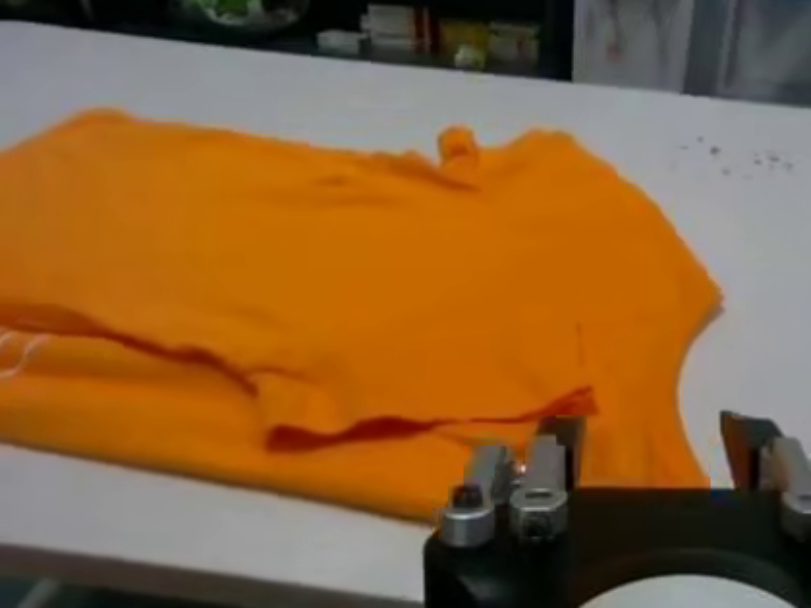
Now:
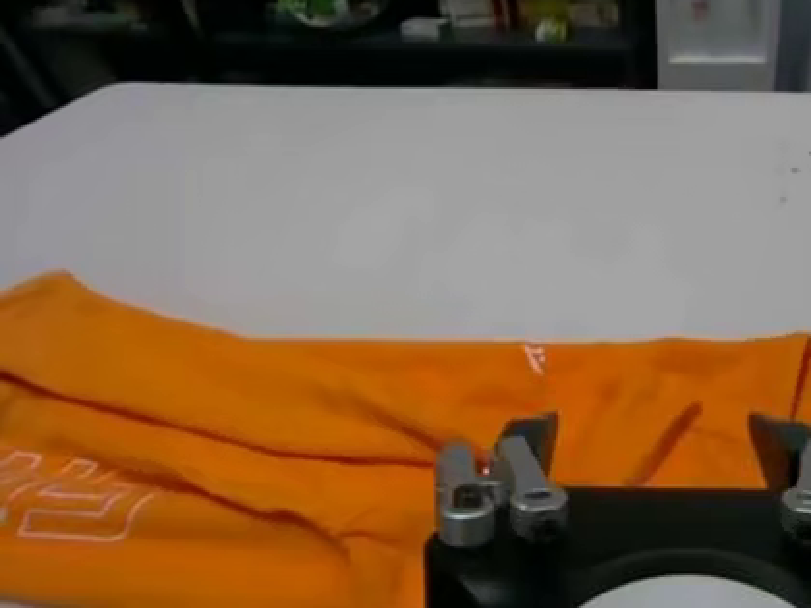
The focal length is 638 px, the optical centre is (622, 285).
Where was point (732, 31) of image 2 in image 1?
[642, 74]
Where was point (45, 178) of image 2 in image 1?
out of view
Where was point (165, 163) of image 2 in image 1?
[63, 92]
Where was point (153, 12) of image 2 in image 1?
out of view
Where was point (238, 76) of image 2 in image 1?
hidden
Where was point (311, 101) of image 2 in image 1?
[229, 59]
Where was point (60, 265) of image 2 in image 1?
out of view
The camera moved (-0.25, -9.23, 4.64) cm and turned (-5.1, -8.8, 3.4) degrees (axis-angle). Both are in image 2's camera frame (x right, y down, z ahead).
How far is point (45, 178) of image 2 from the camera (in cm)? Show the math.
Same point in image 1: out of view, so can't triangulate
Estimated depth ≈ 60.7 cm
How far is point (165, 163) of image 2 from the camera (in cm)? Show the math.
Same point in image 1: (63, 92)
Lens distortion: small
Corrected for the turn = (63, 92) rotated by (5.1, 8.8, -3.4) degrees = (194, 82)
Disparity in y = 82 − 163 = -81 px
Pixels from centre = 82 − 285 = -203 px
Depth = (focal length × move down − pixels from centre × move ahead) / disparity = (638 × (-9.23) − (-203) × 4.64) / (-81) = (-5888.74 − (-941.92)) / (-81) = -4946.82 / (-81) = 61.1 cm
